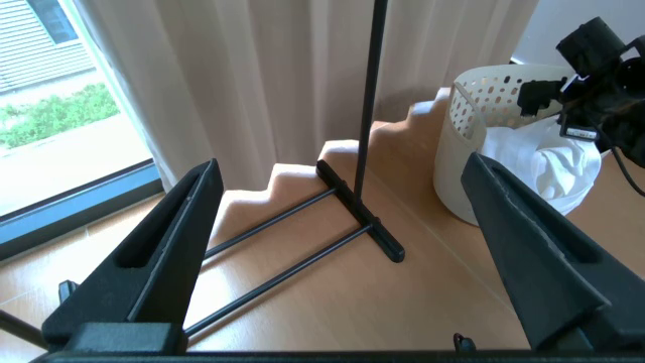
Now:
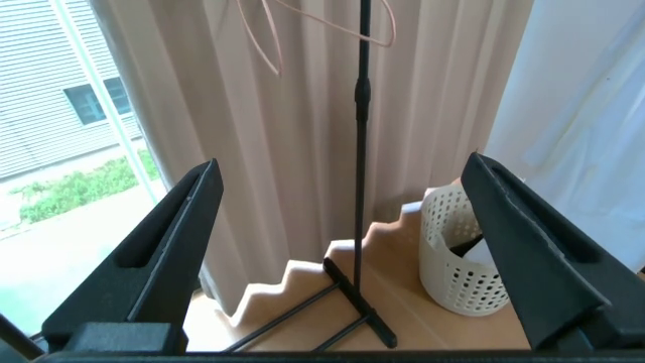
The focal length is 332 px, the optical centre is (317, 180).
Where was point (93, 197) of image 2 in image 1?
[73, 123]
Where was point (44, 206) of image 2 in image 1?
[22, 130]
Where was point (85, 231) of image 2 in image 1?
[72, 163]
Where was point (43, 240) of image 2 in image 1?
[30, 171]
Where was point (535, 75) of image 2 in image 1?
out of view
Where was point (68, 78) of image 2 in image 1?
out of view
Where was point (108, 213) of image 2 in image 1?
[94, 143]
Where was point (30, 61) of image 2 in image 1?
out of view
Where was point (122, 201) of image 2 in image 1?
[107, 130]
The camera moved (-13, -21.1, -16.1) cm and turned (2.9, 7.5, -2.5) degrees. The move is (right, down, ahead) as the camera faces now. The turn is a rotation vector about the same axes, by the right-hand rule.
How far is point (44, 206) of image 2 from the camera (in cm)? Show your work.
Match in image 1: (22, 130)
Lens distortion: small
Without the rotation = (22, 130) rotated by (-2.9, -7.5, 2.5) degrees = (-61, 126)
Shift in x = -61 - 44 = -105 px
Pixels from centre = -61 - 317 = -378 px
Depth = (focal length * move right - pixels from centre * move ahead) / shift = (332 * (-13) - (-378) * (-16.1)) / (-105) = (-4316 - 6085.8) / (-105) = -10401.8 / (-105) = 99.1 cm
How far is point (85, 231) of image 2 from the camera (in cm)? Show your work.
Match in image 1: (72, 163)
Lens distortion: small
Without the rotation = (72, 163) rotated by (-2.9, -7.5, 2.5) degrees = (-1, 166)
Shift in x = -1 - 85 = -86 px
Pixels from centre = -1 - 317 = -318 px
Depth = (focal length * move right - pixels from centre * move ahead) / shift = (332 * (-13) - (-318) * (-16.1)) / (-86) = (-4316 - 5119.8) / (-86) = -9435.8 / (-86) = 109.7 cm
